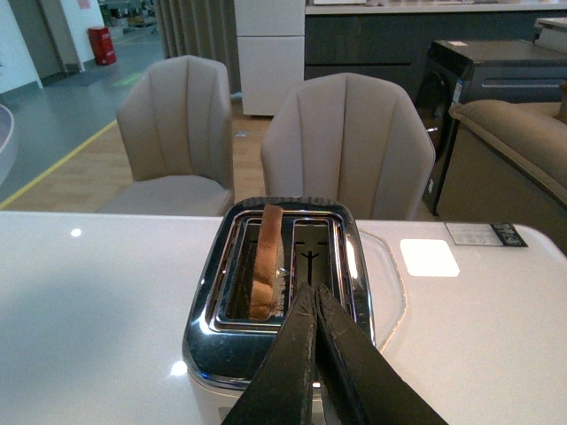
**Which is at a greater distance from the camera, the bread @ <267, 261> or the sofa @ <513, 150>?**
Between the bread @ <267, 261> and the sofa @ <513, 150>, the greater distance from the camera belongs to the sofa.

**How far apart are the toaster @ <239, 354> and point <118, 367> in real space, point to point?**
A straight line from the toaster @ <239, 354> to point <118, 367> would be 30.2 centimetres long.

**Which is the far one, the toaster @ <239, 354> or point <347, 161>?**
Of the toaster @ <239, 354> and point <347, 161>, the one farther from the camera is point <347, 161>.

**How far back from the lens is point <367, 111>?**
In this image, the depth of point <367, 111> is roughly 102.2 centimetres.

**Is point <339, 253> more distant from the camera than 20 centimetres?**
Yes.

**Tell me how far into the scene point <314, 312> sits, measured from the camera.**
In camera coordinates, point <314, 312> has a depth of 8.4 centimetres.

